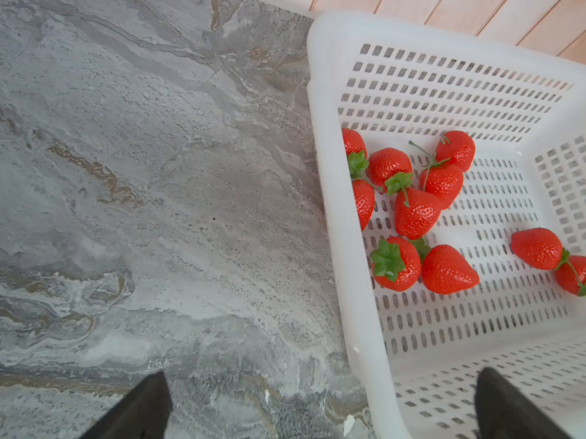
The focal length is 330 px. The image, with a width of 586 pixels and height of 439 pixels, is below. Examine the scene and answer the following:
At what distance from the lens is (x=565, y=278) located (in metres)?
0.31

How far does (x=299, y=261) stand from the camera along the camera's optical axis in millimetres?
264

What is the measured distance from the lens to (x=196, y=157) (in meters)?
0.27

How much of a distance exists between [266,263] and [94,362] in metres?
0.12

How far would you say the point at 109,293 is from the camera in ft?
0.73

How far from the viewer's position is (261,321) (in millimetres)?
242

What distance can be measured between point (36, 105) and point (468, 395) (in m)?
0.35

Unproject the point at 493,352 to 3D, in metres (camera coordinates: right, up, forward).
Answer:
(0.175, -0.108, 0.278)

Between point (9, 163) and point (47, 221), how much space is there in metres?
0.05

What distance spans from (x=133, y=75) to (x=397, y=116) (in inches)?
8.94

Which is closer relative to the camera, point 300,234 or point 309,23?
point 300,234

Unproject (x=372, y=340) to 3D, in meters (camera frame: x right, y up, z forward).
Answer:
(0.037, -0.052, 0.151)

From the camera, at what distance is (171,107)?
0.28 metres

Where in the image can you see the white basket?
(444, 37)

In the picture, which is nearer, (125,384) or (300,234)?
(125,384)

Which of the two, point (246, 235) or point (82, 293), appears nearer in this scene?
point (82, 293)

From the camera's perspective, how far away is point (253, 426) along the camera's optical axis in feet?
0.72

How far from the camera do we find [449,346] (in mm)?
274
